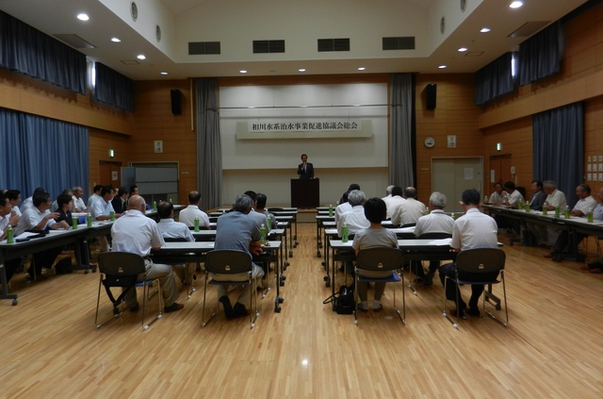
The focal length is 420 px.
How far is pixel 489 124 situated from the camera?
12.8 metres

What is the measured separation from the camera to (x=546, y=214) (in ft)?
24.3

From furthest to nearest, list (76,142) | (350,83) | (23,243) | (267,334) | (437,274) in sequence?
(350,83), (76,142), (437,274), (23,243), (267,334)

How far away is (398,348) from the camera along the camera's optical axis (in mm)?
3791

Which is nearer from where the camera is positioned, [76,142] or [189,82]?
[76,142]

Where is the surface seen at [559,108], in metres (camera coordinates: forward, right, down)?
(9.42, 5.74, -2.04)

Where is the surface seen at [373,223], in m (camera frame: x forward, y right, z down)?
(4.37, 0.74, 0.24)

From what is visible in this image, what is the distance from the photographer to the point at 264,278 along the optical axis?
6.35 meters

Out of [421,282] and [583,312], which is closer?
[583,312]

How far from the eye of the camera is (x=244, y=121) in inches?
541

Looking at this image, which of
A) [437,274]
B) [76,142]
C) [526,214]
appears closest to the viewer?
[437,274]

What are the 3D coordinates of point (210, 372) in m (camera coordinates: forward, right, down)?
(3.38, -0.73, 1.38)

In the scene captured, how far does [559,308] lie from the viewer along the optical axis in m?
4.75

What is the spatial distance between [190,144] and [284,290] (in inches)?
370

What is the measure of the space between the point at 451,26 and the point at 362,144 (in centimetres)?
480

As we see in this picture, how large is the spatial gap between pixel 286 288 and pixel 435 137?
31.6 feet

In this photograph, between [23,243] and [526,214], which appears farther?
[526,214]

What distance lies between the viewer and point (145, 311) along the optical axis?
4.89 m

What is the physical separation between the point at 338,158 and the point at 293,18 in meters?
4.43

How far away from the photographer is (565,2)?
7.92m

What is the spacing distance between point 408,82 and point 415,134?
5.39 ft

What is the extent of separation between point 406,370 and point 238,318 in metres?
1.99

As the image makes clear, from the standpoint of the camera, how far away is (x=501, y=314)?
4.61 m
